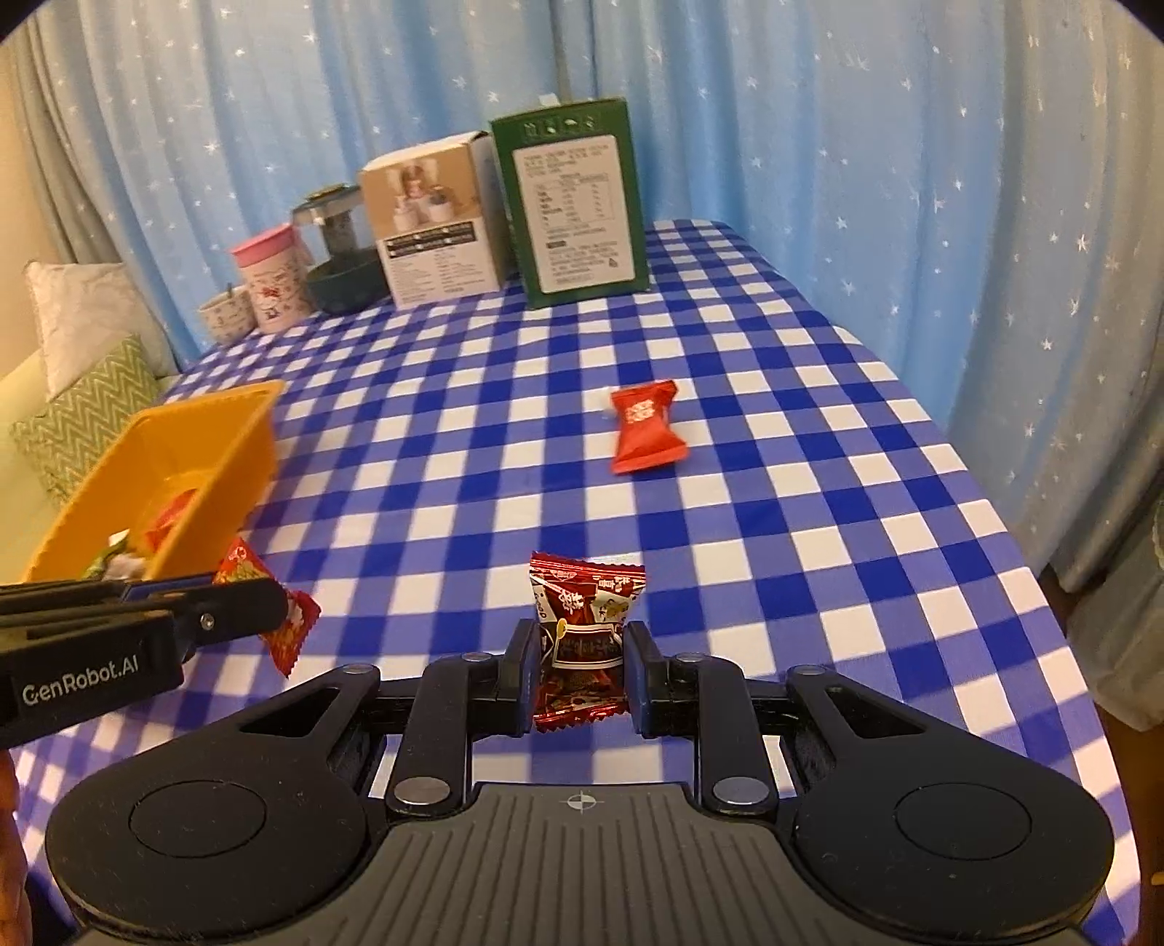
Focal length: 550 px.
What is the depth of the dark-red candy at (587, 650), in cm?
14.6
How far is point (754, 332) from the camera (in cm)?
43.6
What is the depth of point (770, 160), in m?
0.66
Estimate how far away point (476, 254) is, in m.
0.57
